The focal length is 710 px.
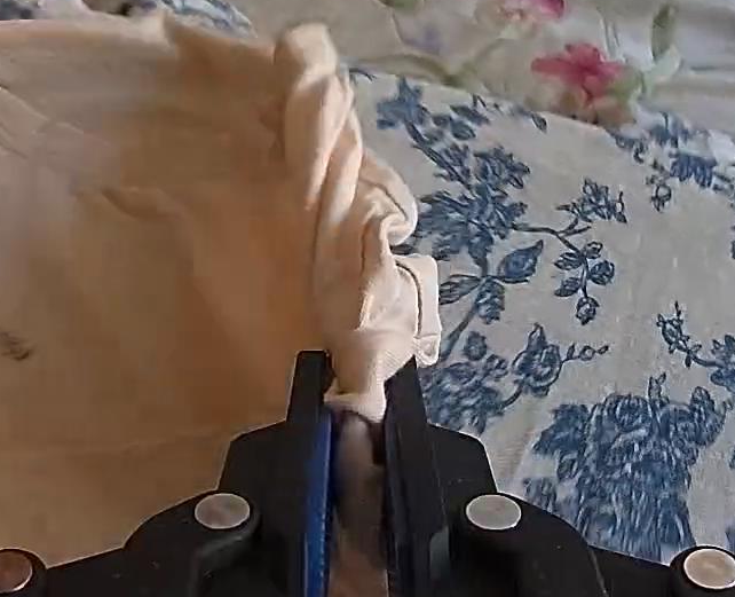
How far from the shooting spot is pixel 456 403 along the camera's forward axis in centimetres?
17.5

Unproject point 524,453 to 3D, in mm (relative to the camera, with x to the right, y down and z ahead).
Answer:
(38, 38, 167)

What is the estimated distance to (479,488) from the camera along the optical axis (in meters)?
0.091

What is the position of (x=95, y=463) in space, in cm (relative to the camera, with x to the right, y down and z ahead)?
(-7.1, 4.6, 17.6)

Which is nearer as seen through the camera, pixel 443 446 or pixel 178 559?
pixel 178 559

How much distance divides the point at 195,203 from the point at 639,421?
0.145 metres

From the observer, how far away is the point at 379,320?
13.1cm

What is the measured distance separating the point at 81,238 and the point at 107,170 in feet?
0.091

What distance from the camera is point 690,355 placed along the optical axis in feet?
0.585

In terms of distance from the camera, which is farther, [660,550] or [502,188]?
[502,188]

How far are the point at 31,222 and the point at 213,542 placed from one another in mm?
185

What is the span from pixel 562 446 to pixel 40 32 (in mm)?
235

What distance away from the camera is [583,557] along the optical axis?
2.87 inches

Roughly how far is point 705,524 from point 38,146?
0.814ft

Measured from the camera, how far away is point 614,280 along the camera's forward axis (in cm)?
19.4

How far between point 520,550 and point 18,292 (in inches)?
7.45

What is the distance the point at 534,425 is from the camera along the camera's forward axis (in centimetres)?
17.1

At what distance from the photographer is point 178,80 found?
23.3cm

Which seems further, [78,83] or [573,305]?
[78,83]

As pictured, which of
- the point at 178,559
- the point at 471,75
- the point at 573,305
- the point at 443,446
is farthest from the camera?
the point at 471,75

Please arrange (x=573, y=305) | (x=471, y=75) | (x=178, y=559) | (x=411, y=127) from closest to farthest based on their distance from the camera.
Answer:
1. (x=178, y=559)
2. (x=573, y=305)
3. (x=411, y=127)
4. (x=471, y=75)

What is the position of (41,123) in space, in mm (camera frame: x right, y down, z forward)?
(-124, -63, 243)

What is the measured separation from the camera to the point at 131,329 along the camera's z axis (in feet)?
0.655
